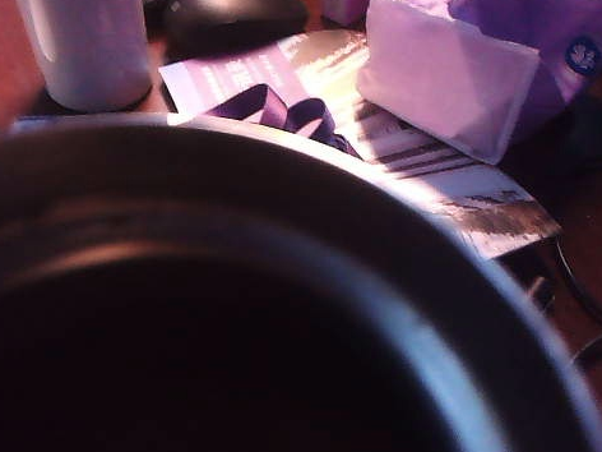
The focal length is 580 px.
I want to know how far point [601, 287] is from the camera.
285 mm

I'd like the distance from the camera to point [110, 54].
319 mm

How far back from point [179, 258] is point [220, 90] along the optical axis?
173 mm

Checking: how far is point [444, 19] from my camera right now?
286 mm

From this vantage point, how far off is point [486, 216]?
288 mm

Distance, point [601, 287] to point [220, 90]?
234 mm

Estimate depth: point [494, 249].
275 mm

